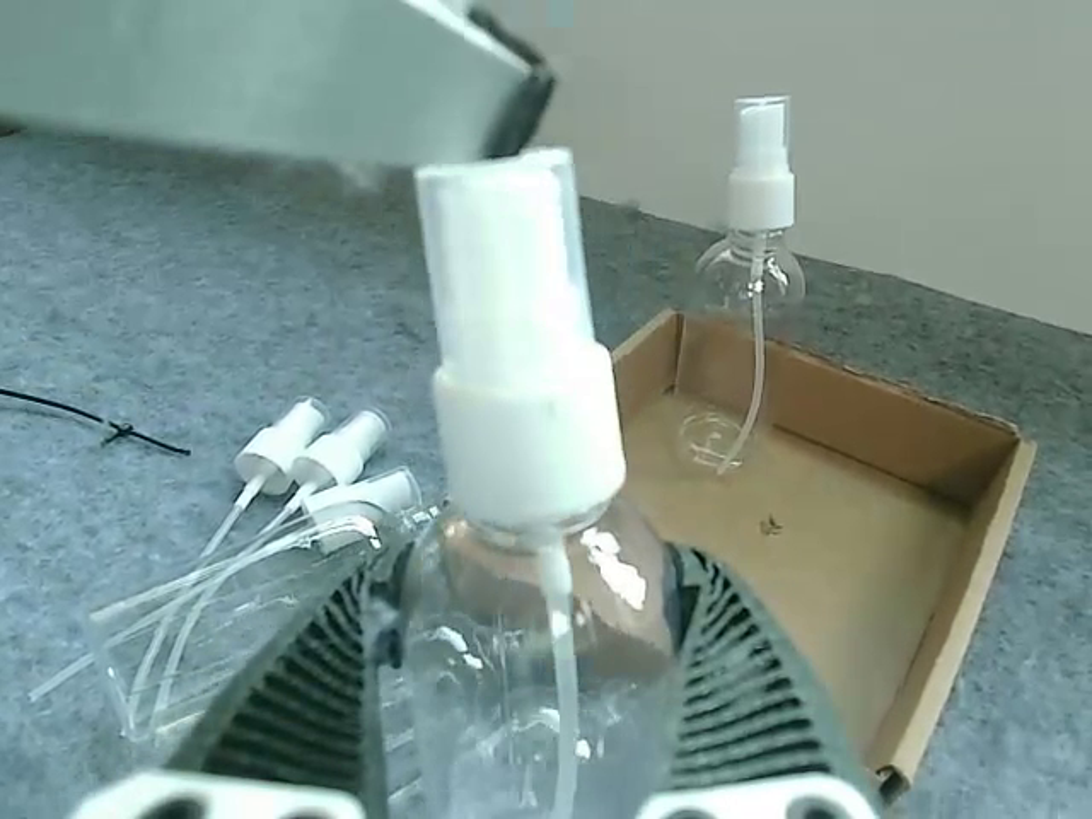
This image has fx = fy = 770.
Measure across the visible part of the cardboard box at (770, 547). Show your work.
Physical size ≈ 12.7 cm
Opposite edges: (633, 499), (974, 620)
Size in the image = sqrt((974 - 633)^2 + (620 - 499)^2) = 362 px
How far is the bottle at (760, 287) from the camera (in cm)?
27.6
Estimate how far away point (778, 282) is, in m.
0.267
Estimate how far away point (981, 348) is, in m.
0.393
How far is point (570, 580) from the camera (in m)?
0.102
